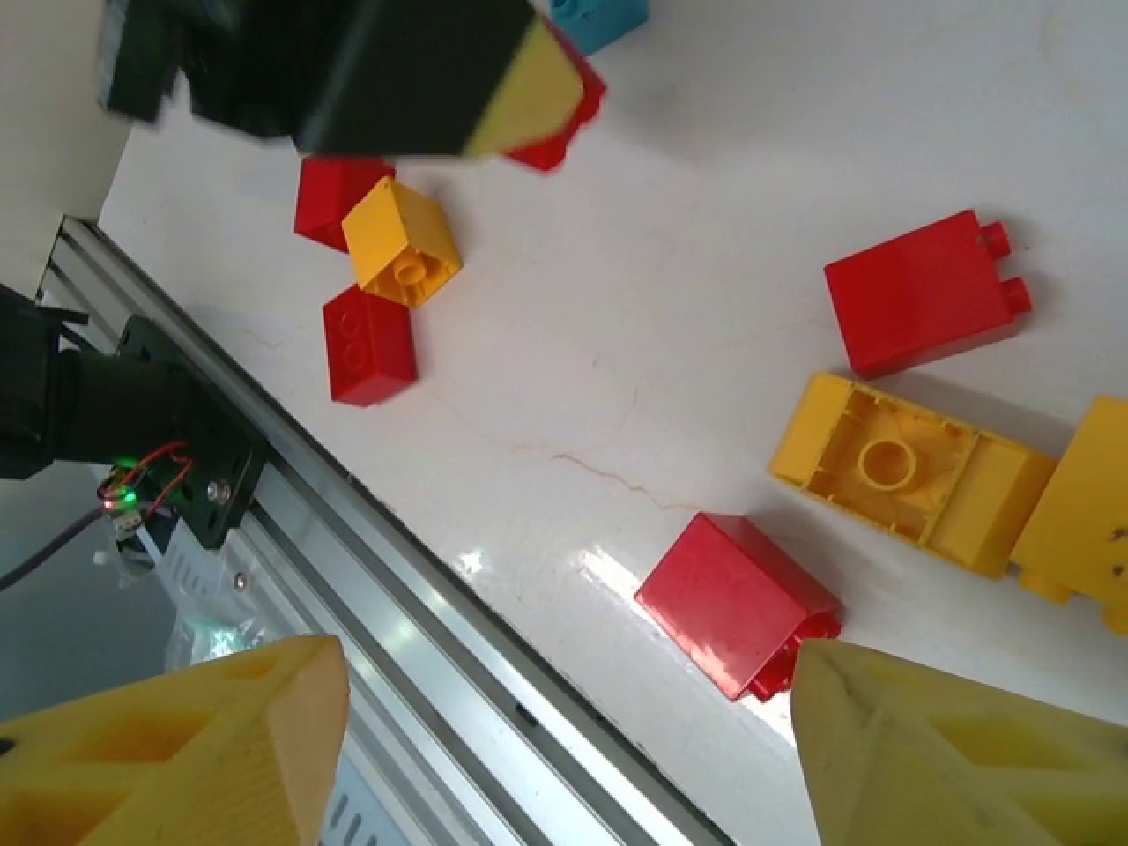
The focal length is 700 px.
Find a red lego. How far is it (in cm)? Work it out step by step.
Location: (922, 298)
Endpoints: (908, 236), (948, 354)
Span in pixels = √((948 - 908)² + (354 - 236)²) = 125 px
Actual span ≈ 3.3 cm
Distance from the camera = focal length · actual span / span in pixels = 700 · 3.3 / 125 = 18.5 cm
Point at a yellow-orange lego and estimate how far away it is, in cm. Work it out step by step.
Location: (935, 480)
Endpoints: (883, 529), (936, 413)
Span in pixels = √((936 - 883)² + (529 - 413)²) = 128 px
Actual span ≈ 3.1 cm
Distance from the camera = focal length · actual span / span in pixels = 700 · 3.1 / 128 = 17.0 cm
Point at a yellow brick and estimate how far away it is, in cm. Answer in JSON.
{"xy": [1070, 550], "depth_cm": 13.8}
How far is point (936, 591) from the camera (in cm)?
17.8
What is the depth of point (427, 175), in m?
0.322
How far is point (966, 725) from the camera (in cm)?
7.1
